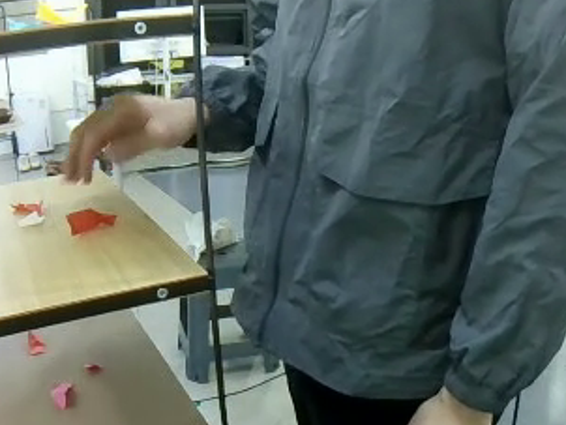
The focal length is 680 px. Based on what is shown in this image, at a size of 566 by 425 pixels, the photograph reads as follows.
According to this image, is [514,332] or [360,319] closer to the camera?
[514,332]

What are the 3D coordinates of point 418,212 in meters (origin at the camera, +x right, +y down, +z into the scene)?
(0.121, -0.001, 0.597)

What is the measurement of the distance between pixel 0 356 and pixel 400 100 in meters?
0.50

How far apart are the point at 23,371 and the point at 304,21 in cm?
46.7

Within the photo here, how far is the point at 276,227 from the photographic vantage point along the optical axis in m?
0.72

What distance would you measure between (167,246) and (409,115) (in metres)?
0.23

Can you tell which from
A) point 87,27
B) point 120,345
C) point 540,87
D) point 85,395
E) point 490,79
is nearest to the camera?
point 87,27

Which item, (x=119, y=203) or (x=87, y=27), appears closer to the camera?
(x=87, y=27)

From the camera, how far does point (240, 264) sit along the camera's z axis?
2307 mm

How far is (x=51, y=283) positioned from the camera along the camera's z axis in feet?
1.55

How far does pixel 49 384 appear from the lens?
64.1 centimetres

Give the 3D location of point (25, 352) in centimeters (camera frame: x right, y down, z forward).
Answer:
(-29.0, 14.9, 70.7)

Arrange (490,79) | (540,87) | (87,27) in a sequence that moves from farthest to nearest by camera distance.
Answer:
(490,79)
(540,87)
(87,27)

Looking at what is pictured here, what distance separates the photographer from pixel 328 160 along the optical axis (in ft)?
2.10

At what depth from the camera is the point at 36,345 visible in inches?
28.52

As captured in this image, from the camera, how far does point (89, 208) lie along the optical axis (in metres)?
0.62

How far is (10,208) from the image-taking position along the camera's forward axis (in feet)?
2.22

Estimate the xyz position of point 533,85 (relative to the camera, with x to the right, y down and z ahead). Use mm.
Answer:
(191, -104, 495)

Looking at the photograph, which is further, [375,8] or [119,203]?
[119,203]

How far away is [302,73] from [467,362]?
32.9 cm

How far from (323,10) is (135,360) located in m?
0.41

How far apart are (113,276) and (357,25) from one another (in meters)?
0.31

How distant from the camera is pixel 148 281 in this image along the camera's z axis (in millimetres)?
468
